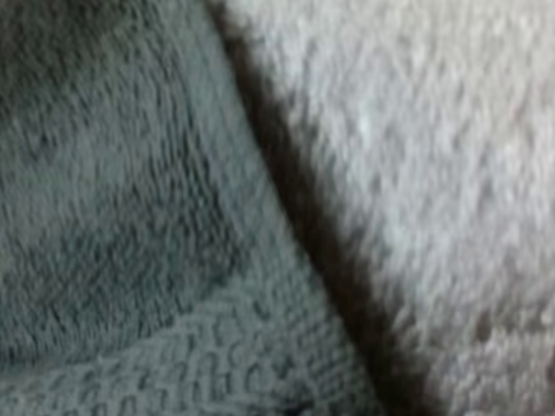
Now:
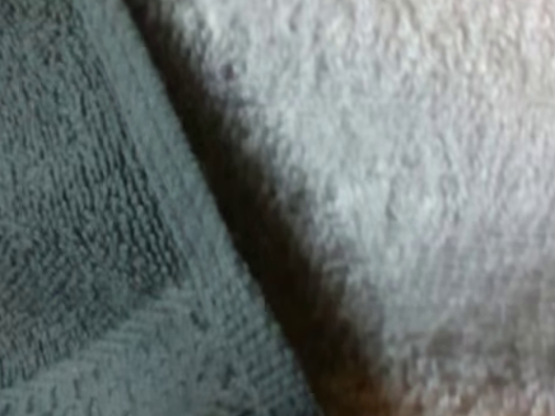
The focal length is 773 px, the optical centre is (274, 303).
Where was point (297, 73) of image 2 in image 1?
[458, 203]
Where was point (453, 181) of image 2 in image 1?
out of view
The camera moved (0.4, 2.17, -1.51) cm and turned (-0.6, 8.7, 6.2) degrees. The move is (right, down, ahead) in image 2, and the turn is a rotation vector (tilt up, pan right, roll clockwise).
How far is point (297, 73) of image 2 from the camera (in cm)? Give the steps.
Match in image 1: (458, 203)
Lens distortion: small
With the camera's turn undone = (458, 203) rotated by (0.6, -8.7, -6.2) degrees = (326, 185)
Disparity in y = 185 - 73 = 112 px
Pixels from centre = 185 - 303 = -118 px
Depth = (focal length × move down - pixels from centre × move ahead) / disparity = (773 × 2.17 - (-118) × (-1.51)) / 112 = (1677.41 - 178.18) / 112 = 1499.23 / 112 = 13.4 cm
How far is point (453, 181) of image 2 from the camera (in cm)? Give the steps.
Match in image 1: out of view, so can't triangulate
Depth by eye ≈ 13.1 cm
